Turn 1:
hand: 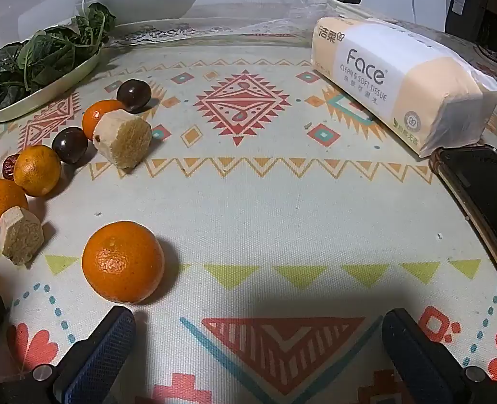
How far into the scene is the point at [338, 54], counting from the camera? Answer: 20.1 cm
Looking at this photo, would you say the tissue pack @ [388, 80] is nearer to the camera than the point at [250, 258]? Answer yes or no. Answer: no
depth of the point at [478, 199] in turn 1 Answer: 13.5 cm
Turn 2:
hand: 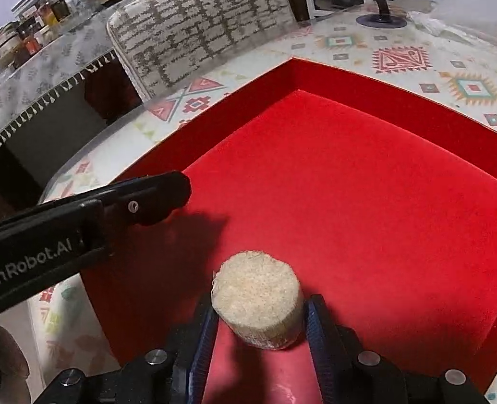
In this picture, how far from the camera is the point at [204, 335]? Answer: 8.8 cm
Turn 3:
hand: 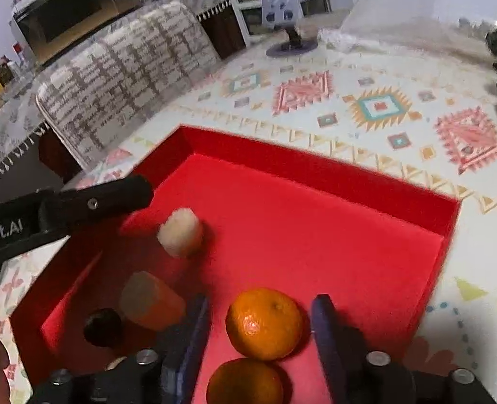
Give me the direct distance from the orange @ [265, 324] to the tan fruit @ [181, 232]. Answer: 9.2 cm
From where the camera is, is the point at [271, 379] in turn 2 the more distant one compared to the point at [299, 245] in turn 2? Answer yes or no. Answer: no
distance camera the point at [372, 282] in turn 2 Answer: 13.3 cm
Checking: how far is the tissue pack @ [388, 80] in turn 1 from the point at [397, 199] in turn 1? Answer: 8.0 cm
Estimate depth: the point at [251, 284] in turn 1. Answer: 12.2 cm
